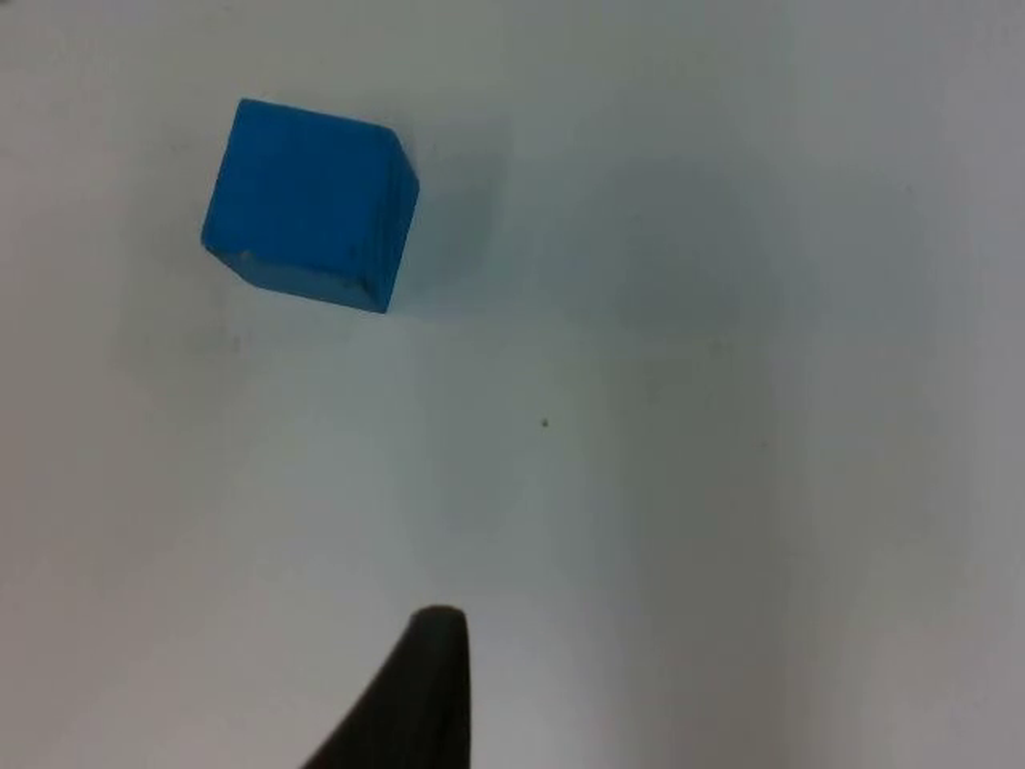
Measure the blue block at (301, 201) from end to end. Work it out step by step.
Real size: about 6.6 cm
Edge pixels: (218, 181), (408, 228)
Size in pixels = sqrt((408 - 218)^2 + (228 - 181)^2) = 196 px
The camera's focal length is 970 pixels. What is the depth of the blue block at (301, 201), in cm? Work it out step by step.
Depth = focal length * real size / size in pixels = 970 * 6.6 / 196 = 32.7 cm
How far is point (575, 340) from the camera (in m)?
0.339
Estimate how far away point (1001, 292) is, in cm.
33.1
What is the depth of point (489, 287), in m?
0.344
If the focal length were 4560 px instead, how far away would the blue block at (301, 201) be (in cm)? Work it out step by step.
Depth = focal length * real size / size in pixels = 4560 * 6.6 / 196 = 153.6 cm
